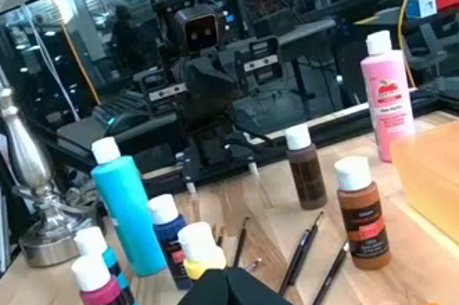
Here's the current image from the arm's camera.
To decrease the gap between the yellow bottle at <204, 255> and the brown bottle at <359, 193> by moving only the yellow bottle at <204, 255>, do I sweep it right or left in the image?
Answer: Right
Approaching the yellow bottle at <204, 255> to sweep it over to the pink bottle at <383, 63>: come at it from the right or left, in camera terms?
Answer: Left
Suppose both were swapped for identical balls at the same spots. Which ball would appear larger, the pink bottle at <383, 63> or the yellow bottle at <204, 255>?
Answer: The yellow bottle
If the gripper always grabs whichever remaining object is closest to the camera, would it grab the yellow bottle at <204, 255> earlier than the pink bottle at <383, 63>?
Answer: Yes
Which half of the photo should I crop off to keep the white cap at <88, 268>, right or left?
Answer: Right
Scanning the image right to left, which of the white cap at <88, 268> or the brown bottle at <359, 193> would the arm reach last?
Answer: The white cap
